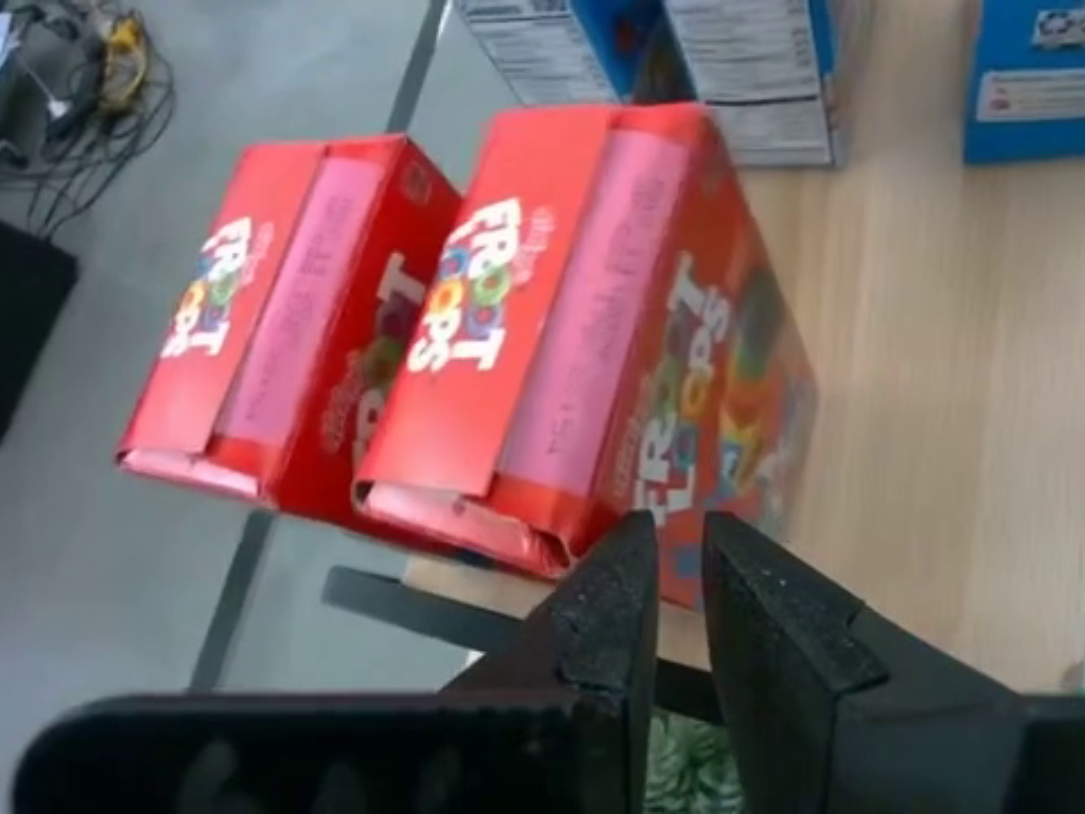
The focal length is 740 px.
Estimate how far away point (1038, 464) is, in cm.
18.8
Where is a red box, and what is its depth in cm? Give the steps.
Pixel: (285, 338)
Opposite edges: (248, 499), (342, 140)
Size in the image = sqrt((342 - 248)**2 + (499 - 140)**2) = 371 px
Actual size ~ 6.7 cm
Distance from the camera = focal length * actual size / size in the image = 740 * 6.7 / 371 = 13.4 cm
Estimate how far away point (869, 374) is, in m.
0.212
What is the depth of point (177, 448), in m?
0.123
